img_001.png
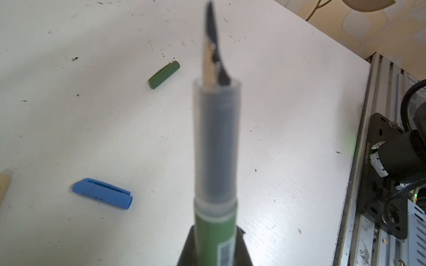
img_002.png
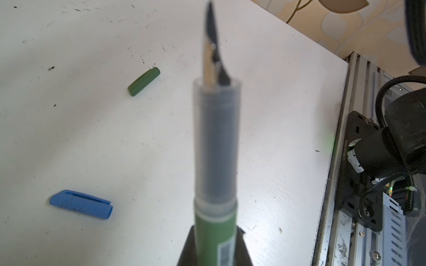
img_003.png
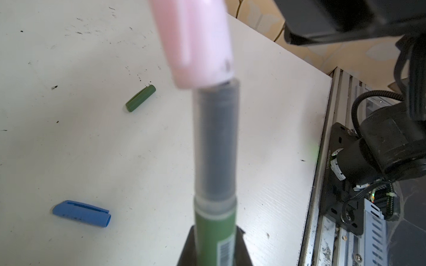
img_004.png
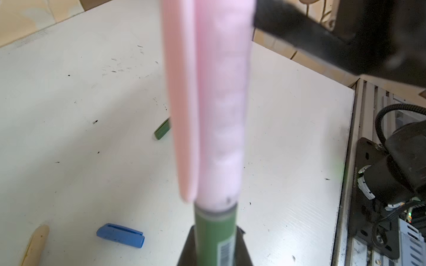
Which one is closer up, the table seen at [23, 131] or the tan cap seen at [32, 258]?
Looks like the tan cap.
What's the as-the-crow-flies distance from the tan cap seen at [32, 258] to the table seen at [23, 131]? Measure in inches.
Roughly 7.4 inches.
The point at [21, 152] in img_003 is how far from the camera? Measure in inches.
It's about 9.7 inches away.
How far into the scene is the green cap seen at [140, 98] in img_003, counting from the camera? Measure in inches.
It's 12.4 inches away.
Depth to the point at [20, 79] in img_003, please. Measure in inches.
Approximately 11.4 inches.
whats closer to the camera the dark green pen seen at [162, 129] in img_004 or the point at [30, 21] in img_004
I'd say the dark green pen seen at [162, 129] in img_004.
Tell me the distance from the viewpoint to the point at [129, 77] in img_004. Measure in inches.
Roughly 16.3 inches.
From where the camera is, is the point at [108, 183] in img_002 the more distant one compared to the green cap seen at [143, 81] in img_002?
No.
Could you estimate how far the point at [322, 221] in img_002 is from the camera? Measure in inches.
I'd say 11.1 inches.
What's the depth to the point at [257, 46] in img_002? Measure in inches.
Roughly 16.1 inches.
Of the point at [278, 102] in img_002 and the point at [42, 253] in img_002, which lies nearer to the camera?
Going with the point at [42, 253] in img_002.
